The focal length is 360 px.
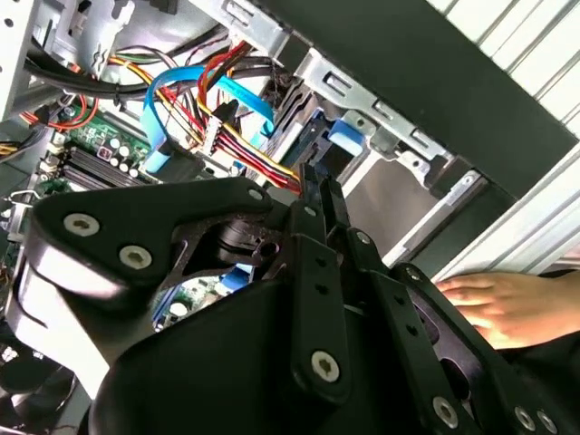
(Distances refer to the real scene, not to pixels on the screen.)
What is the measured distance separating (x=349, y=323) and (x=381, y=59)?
103 millimetres

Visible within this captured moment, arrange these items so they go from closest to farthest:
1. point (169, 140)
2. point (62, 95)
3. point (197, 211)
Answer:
point (197, 211) → point (169, 140) → point (62, 95)

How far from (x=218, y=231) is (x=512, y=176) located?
13.8 cm

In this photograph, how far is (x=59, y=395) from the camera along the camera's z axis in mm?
329

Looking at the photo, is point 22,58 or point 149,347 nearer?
point 149,347

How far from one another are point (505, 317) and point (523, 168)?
0.969ft

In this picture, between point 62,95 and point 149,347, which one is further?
point 62,95

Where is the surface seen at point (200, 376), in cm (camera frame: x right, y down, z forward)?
(-1.5, 2.7, 6.1)

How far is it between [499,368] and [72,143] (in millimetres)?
342

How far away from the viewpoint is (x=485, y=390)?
0.088 m

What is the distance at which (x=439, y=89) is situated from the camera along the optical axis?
14.4 centimetres

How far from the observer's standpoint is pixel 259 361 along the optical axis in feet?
0.226

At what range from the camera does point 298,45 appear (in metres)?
0.139

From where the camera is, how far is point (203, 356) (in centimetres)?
6.4

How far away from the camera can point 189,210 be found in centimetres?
9.1

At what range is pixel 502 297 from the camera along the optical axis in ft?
1.306

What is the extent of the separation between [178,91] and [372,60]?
0.496 ft

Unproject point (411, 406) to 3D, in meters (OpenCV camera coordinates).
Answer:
(0.023, 0.036, 0.066)

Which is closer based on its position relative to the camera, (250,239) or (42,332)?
(42,332)

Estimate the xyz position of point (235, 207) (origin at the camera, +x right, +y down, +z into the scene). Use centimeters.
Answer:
(-1.5, -0.2, 10.3)

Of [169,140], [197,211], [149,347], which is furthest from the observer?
[169,140]

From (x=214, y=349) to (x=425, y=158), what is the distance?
146mm

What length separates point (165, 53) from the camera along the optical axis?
29.1 centimetres
